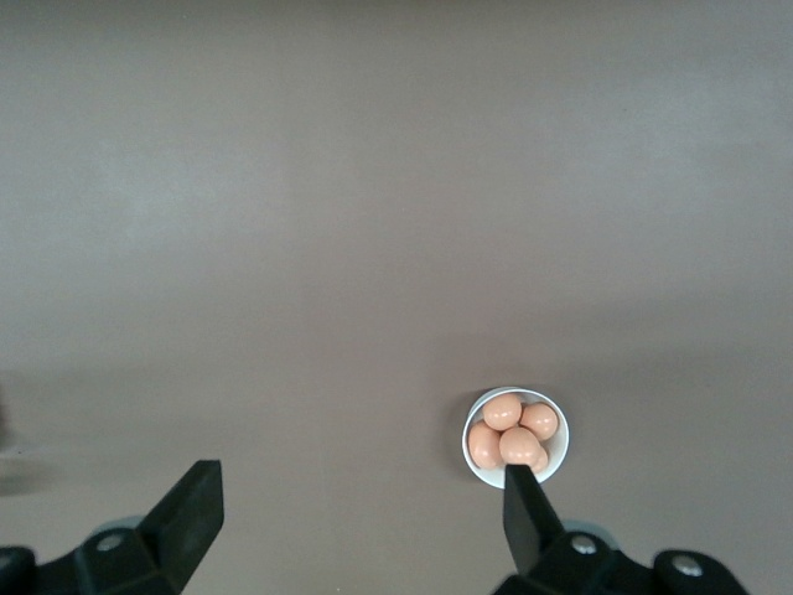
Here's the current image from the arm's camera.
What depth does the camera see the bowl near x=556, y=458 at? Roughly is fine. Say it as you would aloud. twenty-one inches
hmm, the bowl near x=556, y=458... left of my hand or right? right
